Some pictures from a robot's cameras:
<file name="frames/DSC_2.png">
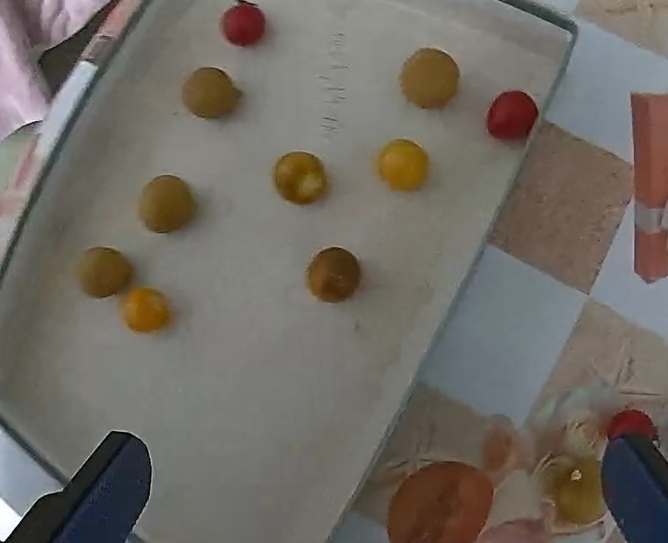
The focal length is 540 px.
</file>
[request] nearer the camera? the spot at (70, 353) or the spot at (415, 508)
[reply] the spot at (415, 508)
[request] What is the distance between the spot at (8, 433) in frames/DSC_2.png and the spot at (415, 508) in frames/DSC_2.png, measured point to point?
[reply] 0.203 meters
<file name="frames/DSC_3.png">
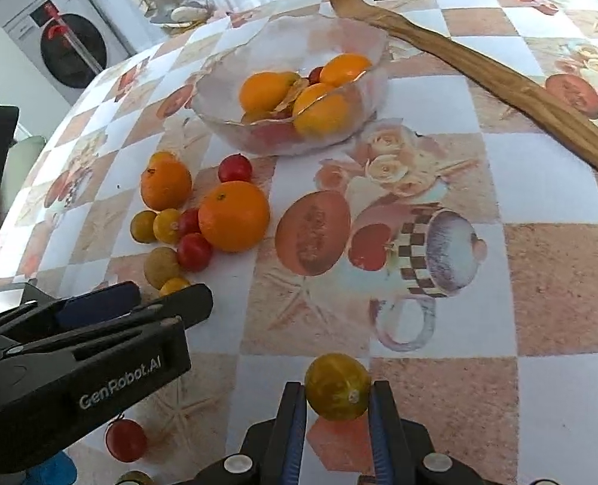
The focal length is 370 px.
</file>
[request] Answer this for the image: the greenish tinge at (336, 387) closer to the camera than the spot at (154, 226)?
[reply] yes
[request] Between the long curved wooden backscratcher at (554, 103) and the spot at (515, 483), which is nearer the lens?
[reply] the spot at (515, 483)
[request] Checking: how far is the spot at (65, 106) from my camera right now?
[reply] 1.209 meters
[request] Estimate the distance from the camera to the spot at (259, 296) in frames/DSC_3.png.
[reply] 0.183 meters
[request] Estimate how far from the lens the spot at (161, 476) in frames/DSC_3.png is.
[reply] 0.150 meters
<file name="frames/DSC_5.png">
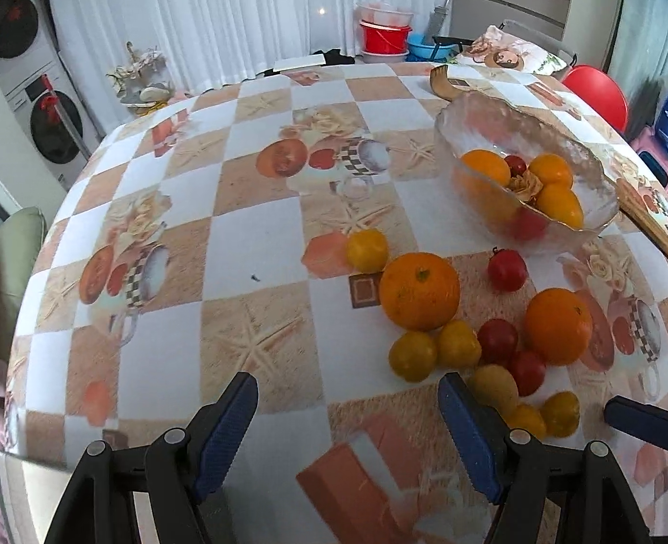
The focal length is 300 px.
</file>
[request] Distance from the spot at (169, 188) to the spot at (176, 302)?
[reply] 0.117 meters
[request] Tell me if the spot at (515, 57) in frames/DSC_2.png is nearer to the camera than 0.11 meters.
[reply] no
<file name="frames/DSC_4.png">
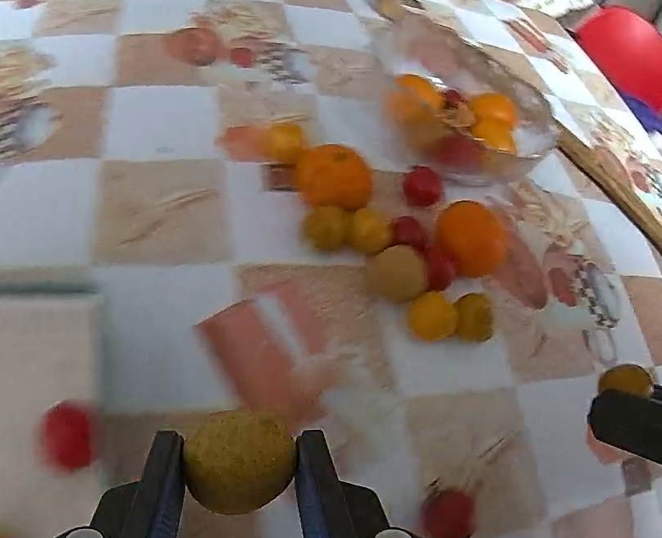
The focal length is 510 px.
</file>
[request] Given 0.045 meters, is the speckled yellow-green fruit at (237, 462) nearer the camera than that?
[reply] no
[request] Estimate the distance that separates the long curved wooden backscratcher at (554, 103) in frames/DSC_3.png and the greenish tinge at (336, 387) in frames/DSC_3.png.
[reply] 0.204 meters
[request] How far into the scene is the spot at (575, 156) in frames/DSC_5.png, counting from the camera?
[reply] 0.150 meters
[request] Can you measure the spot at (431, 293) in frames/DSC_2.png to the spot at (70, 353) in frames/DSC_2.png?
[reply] 0.189 meters
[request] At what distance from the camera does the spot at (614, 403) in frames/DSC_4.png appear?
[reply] 0.150 meters
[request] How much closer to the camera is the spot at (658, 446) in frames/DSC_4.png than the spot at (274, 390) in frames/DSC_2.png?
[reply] 0.104 meters
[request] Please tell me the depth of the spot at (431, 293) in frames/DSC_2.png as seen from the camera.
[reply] 0.225 meters
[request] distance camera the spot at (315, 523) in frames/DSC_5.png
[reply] 0.093 meters
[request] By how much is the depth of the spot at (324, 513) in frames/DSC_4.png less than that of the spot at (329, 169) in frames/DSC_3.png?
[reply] 0.132 meters
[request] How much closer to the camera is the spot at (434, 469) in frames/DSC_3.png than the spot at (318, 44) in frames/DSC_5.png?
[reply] 1.619 meters
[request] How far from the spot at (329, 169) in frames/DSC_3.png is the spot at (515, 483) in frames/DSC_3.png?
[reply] 0.186 meters
